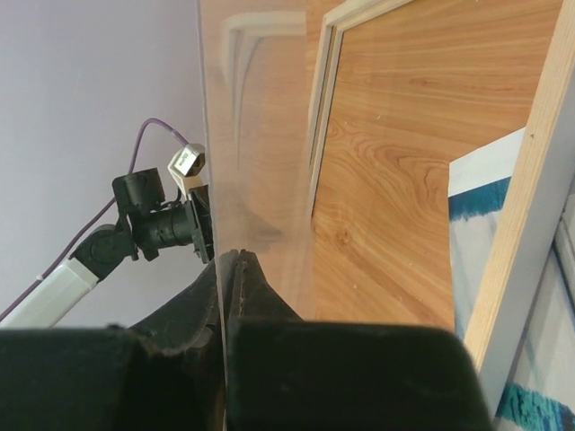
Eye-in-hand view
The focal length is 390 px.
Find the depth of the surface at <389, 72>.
15.0 inches
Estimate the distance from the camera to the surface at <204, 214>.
19.4 inches
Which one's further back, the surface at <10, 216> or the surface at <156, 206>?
The surface at <10, 216>
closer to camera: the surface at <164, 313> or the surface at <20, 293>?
The surface at <164, 313>
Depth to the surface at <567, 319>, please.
8.1 inches
